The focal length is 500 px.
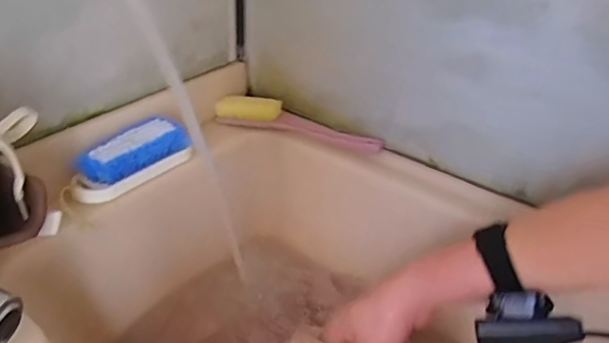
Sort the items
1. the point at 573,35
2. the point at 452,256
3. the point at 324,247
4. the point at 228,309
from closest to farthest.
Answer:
the point at 452,256
the point at 573,35
the point at 228,309
the point at 324,247

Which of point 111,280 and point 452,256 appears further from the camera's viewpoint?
point 111,280

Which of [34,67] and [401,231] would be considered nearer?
[34,67]

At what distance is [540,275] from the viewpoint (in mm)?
370

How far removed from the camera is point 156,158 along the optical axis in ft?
1.855

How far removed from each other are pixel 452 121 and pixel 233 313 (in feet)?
1.136

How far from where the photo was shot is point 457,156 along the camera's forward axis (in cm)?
58.5

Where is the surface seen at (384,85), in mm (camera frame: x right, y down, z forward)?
(94, -102, 596)

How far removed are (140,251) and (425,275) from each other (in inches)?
13.11

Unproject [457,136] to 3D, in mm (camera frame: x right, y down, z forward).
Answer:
(174, -40, 574)

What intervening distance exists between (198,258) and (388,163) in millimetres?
262

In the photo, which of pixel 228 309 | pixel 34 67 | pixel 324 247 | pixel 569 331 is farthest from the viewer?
pixel 324 247

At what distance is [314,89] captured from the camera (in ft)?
2.199

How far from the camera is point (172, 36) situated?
2.137ft

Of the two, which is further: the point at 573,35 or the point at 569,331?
the point at 573,35

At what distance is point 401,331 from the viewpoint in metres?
0.412

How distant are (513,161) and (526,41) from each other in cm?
13.0

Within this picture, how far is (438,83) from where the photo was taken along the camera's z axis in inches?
21.95

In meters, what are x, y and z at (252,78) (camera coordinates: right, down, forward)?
(-0.078, -0.140, 0.751)

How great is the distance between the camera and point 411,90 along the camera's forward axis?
580 millimetres

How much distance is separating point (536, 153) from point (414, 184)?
0.135m

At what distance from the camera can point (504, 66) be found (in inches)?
19.96

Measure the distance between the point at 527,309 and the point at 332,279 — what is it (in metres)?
0.340
